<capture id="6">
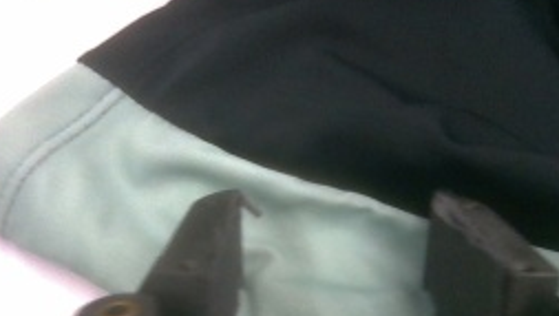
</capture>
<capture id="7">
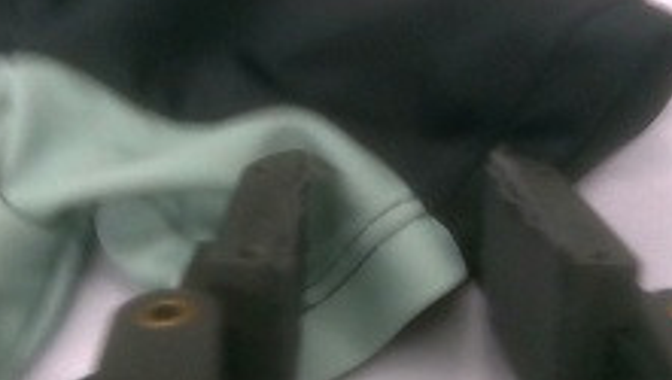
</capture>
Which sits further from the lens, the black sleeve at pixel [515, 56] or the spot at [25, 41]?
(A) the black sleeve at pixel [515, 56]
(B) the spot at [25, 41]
B
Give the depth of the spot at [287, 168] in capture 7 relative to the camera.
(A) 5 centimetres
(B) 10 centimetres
B
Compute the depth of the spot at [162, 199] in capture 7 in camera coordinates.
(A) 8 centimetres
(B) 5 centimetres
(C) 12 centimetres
C
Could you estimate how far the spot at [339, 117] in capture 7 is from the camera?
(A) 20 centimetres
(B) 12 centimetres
B
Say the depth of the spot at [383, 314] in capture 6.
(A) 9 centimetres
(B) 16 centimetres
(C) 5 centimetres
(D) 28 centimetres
A
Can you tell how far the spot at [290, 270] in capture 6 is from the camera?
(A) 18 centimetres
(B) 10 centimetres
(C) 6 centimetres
B
